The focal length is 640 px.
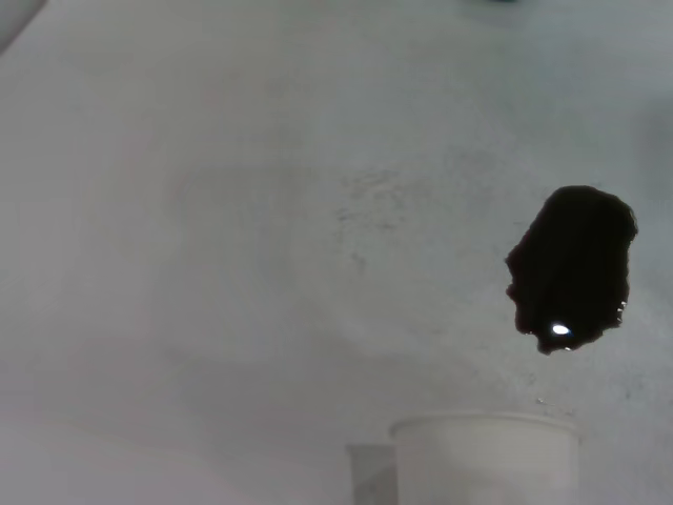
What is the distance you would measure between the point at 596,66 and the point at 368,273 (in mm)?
232

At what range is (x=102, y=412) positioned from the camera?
11.93 inches

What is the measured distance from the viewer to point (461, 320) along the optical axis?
1.091 feet

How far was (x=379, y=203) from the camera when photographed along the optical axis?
0.374 meters

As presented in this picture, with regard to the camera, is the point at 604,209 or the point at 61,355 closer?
the point at 61,355

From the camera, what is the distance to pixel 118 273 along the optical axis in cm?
34.4

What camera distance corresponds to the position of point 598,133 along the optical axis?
407 mm

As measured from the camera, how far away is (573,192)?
379 mm

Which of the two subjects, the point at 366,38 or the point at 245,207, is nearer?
the point at 245,207

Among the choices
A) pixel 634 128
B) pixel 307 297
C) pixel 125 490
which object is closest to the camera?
pixel 125 490

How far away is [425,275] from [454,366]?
5.4cm

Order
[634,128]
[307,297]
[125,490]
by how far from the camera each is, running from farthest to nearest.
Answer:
[634,128] → [307,297] → [125,490]

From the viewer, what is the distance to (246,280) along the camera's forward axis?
13.51 inches

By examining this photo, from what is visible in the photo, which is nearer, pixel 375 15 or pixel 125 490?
pixel 125 490

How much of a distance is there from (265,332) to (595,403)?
164 mm

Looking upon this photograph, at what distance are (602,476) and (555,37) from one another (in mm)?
307

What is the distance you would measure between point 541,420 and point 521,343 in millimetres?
42

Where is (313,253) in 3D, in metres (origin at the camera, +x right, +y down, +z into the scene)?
(-0.009, -0.001, 0.354)

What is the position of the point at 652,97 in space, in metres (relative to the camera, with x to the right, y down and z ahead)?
(0.212, -0.104, 0.425)

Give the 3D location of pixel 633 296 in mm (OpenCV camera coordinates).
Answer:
(161, 22, 342)

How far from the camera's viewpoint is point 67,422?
0.986ft

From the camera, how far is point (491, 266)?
13.81 inches

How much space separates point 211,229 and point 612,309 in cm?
21.9
